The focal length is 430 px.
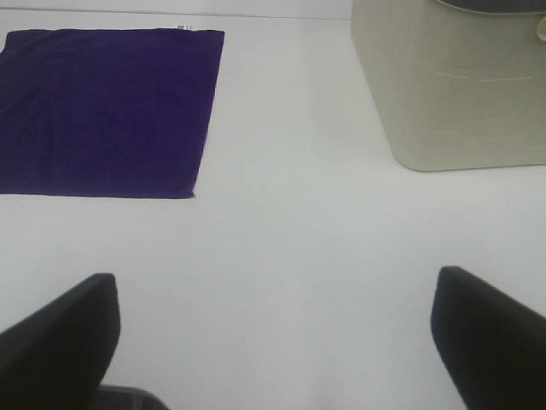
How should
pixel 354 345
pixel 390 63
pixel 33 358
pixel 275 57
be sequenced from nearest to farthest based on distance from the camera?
pixel 33 358 → pixel 354 345 → pixel 390 63 → pixel 275 57

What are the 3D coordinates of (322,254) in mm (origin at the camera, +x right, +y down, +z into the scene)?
(45, 58, 382)

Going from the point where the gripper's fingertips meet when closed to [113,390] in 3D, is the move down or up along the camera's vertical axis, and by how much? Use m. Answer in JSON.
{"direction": "down", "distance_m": 0.109}

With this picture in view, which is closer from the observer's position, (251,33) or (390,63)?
(390,63)

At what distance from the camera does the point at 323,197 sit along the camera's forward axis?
1.391 feet

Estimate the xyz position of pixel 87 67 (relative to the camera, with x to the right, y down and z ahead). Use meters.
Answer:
(-0.238, -0.157, 0.553)

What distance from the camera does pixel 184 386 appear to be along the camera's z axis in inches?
12.37

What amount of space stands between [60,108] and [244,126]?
0.221 m

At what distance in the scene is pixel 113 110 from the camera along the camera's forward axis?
50.9 cm

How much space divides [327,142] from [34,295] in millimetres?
318

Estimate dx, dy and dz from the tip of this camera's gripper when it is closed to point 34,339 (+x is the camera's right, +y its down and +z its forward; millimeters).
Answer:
(-46, -2, -37)

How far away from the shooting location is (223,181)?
0.440 metres

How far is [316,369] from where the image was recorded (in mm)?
320

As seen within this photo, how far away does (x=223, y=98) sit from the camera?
518mm

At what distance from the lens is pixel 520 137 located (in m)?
0.403

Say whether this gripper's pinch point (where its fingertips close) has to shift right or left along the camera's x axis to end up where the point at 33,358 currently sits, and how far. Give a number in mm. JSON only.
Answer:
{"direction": "left", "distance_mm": 45}

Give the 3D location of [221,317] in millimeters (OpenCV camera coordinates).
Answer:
(-42, 103, 347)

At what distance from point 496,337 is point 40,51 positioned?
644 mm

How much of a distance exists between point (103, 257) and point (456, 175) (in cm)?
35.4

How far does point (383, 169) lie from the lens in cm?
44.8

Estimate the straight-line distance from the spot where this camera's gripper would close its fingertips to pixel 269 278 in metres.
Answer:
0.253

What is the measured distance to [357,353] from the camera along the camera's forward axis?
32.8 centimetres

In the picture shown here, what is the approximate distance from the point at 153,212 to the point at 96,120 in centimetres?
15.9

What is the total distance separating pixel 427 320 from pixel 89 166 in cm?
36.2

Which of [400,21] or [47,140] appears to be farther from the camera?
[47,140]

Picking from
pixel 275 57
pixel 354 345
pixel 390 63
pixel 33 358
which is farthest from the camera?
pixel 275 57

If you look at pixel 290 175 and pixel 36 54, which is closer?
pixel 290 175
